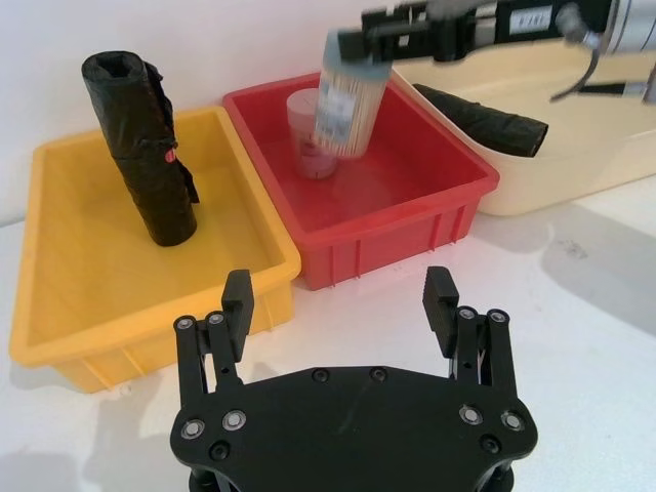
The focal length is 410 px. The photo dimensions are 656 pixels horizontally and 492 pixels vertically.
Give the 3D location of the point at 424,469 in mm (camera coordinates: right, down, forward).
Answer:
(22, 51, 92)

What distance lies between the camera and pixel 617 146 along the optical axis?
1.161 ft

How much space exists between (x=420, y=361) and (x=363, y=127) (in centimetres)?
17.5

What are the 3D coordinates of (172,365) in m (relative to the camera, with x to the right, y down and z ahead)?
(-0.114, 0.088, 0.297)

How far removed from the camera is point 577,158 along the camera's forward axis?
0.348 m

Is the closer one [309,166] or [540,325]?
[540,325]

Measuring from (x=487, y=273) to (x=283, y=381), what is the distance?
285 millimetres

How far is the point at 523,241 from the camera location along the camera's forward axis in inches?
14.87

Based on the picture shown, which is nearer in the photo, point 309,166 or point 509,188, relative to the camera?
point 509,188

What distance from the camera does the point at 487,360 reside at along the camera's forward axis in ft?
0.442

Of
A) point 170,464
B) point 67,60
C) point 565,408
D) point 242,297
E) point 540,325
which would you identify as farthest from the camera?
point 67,60

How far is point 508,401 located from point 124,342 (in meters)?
0.219

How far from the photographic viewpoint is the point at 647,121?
0.501 meters

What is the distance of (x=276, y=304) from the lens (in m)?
0.296

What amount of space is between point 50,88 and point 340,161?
286 millimetres

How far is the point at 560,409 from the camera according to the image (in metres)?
0.272

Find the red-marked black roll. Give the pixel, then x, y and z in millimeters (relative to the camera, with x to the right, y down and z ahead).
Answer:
(144, 155), at (-140, -70, 308)

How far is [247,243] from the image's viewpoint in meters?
0.384
